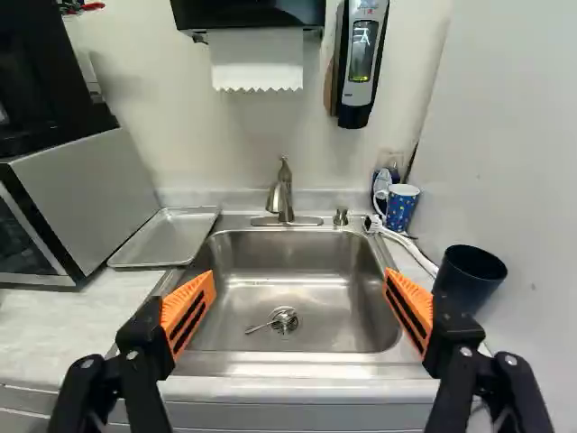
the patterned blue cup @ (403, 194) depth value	626 mm
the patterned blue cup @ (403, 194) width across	81 mm
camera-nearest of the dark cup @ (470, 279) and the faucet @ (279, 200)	the dark cup
